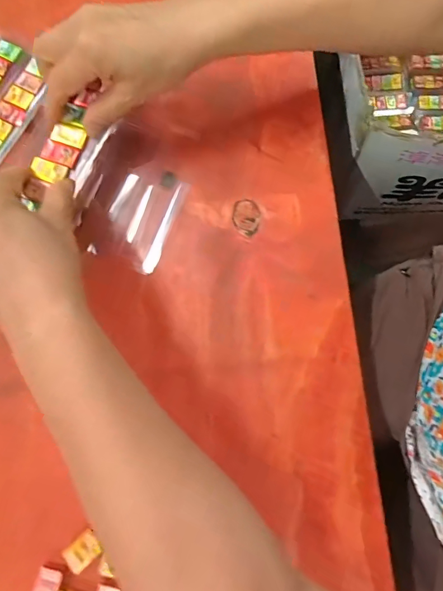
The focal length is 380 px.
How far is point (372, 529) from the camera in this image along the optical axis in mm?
290

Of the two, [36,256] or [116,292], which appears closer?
[36,256]

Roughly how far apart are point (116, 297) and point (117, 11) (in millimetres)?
207

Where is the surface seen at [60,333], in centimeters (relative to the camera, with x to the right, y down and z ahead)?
(-8.9, 1.9, 22.7)

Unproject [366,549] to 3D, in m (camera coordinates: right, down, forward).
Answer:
(0.104, 0.176, 0.289)

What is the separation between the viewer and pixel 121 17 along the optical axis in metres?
0.230

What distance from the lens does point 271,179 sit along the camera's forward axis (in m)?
0.323

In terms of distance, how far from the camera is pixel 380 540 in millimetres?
290

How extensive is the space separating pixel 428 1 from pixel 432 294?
24.7 centimetres

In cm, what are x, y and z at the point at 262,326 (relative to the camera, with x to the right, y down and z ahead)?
(3.5, 2.2, 31.4)

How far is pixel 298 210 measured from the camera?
0.318 meters

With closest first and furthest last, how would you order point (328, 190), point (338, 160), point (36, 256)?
point (36, 256), point (328, 190), point (338, 160)

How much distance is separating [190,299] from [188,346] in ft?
0.122

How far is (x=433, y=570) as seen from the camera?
1.098 feet

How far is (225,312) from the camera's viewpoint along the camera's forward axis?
1.047ft

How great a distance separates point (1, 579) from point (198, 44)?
40.0cm

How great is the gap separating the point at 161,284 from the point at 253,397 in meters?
0.117

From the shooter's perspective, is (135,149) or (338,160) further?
(338,160)

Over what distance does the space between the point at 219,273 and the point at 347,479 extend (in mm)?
181

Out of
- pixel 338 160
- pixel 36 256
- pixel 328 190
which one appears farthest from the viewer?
pixel 338 160

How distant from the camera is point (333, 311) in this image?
30.5cm

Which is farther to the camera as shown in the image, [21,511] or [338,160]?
[338,160]

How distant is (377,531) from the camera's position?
0.290m
